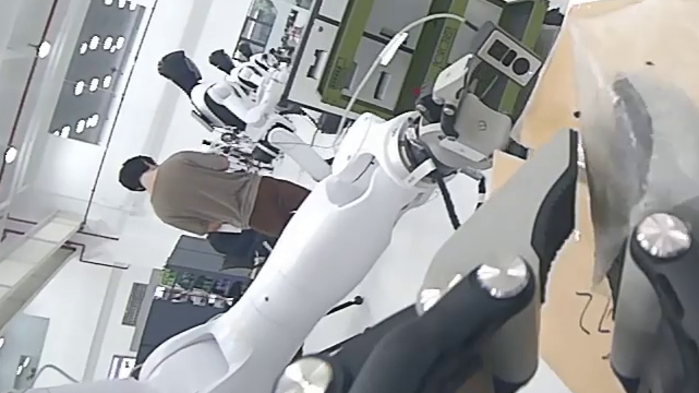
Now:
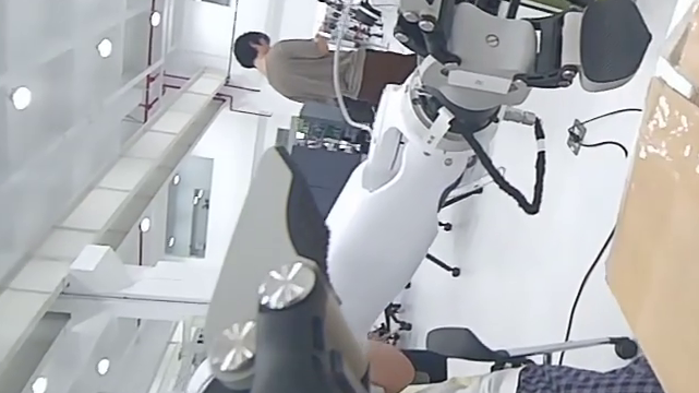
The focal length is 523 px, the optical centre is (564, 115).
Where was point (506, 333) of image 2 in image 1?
out of view
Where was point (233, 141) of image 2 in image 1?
[77, 298]
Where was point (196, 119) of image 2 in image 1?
[37, 270]
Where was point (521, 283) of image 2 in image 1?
out of view
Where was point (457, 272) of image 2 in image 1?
out of view
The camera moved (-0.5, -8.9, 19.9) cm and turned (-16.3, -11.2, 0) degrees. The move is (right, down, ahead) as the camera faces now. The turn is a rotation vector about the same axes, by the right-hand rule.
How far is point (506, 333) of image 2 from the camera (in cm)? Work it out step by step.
In image 1: out of view, so can't triangulate
Estimated depth ≈ 233.5 cm
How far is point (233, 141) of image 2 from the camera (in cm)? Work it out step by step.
In image 1: (77, 298)
Lens distortion: too large to triangulate
Estimated depth ≈ 576.1 cm
